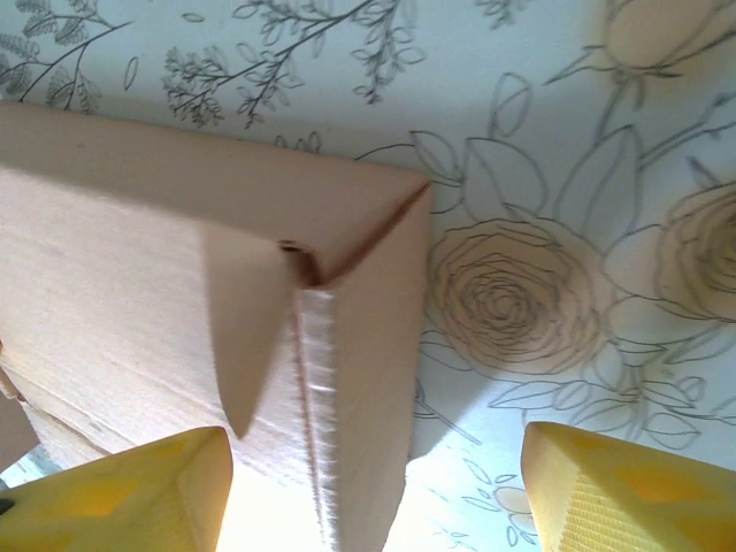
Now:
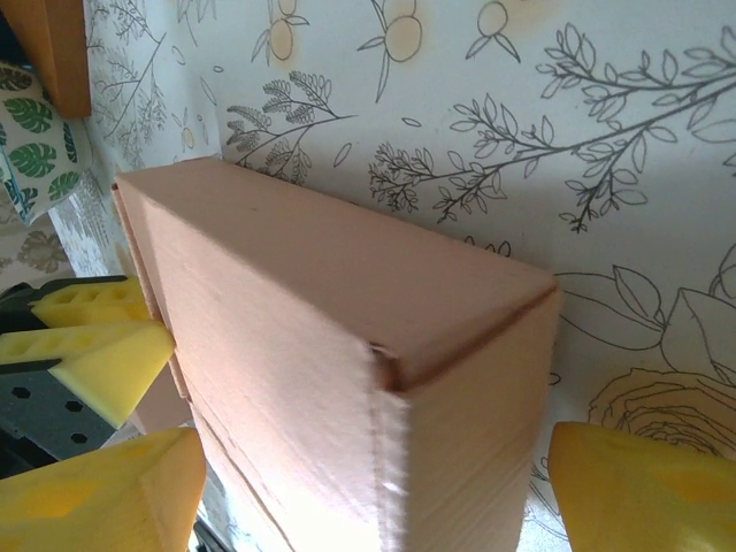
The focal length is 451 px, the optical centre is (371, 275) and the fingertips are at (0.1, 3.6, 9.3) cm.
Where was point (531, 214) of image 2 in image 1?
[329, 96]
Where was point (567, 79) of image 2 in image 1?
out of view
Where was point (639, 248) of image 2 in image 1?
[427, 108]
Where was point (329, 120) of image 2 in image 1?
[105, 32]
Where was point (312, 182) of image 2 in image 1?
[106, 113]
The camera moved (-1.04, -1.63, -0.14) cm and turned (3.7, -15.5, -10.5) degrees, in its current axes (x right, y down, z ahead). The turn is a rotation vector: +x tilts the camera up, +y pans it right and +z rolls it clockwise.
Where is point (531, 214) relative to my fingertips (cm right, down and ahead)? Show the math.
In image 1: (329, 96)
Lens distortion: small
Without the rotation = (329, 96) rotated by (-3.7, 15.5, 10.5) degrees = (482, 132)
Disparity in y = 132 − 214 = -82 px
Pixels from centre = 132 − 275 = -143 px
Depth = (focal length × move down − pixels from centre × move ahead) ÷ disparity = (451 × (-1.63) − (-143) × (-0.14)) ÷ (-82) = (-735.13 − 20.02) ÷ (-82) = -755.15 ÷ (-82) = 9.2 cm
Right of the camera = (x − centre x) × depth ÷ focal length = (531 − 371) × 9.2 ÷ 451 = 3.3 cm
Down from the camera = (y − centre y) × depth ÷ focal length = (214 − 275) × 9.2 ÷ 451 = -1.2 cm
Offset = (right, down, depth) − fingertips = (3.3, -1.2, 9.2) − (0.1, 3.6, 9.3) = (3.2, -4.8, -0.1) cm
Between the fingers? no
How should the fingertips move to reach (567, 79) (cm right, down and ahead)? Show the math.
In image 1: out of view, so can't triangulate
Depth by eye ≈ 7.7 cm
Right of the camera = (x − centre x) × depth ÷ focal length = (567 − 371) × 7.7 ÷ 451 = 3.3 cm
Down from the camera = (y − centre y) × depth ÷ focal length = (79 − 275) × 7.7 ÷ 451 = -3.3 cm
Offset = (right, down, depth) − fingertips = (3.3, -3.3, 7.7) − (0.1, 3.6, 9.3) = (3.2, -6.9, -1.6) cm
Between the fingers? no
